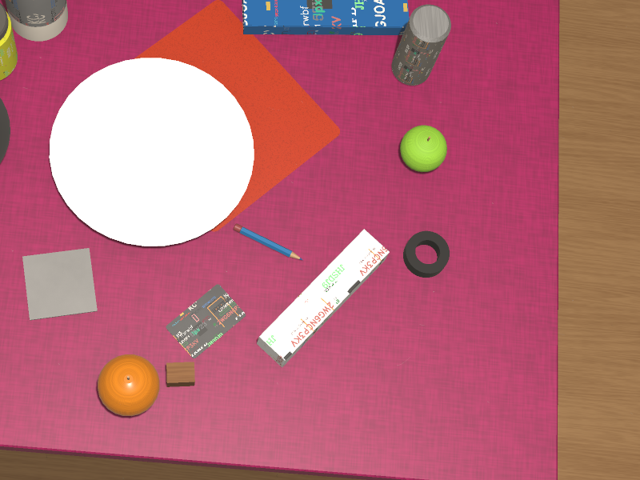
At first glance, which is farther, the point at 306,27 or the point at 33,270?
the point at 306,27

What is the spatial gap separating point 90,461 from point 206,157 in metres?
0.80

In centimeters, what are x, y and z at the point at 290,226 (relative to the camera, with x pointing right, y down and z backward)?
(-3.7, -1.7, -167.2)

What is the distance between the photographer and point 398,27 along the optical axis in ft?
5.76

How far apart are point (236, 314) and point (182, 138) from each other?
9.47 inches

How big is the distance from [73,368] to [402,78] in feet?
1.87

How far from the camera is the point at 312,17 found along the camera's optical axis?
174.3cm

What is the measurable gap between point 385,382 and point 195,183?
0.35 m

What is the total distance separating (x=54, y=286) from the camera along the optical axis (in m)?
1.61

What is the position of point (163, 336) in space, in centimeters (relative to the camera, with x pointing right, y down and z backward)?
(-19.1, 11.8, -160.6)

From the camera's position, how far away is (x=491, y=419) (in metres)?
1.62

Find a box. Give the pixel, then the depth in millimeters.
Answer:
(322, 298), 1607 millimeters

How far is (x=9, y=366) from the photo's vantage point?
1.57 m

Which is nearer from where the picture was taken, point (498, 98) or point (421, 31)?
point (421, 31)

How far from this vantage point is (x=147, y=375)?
152.7cm

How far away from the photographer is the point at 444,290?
1670mm

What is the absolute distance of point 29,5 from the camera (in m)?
1.62
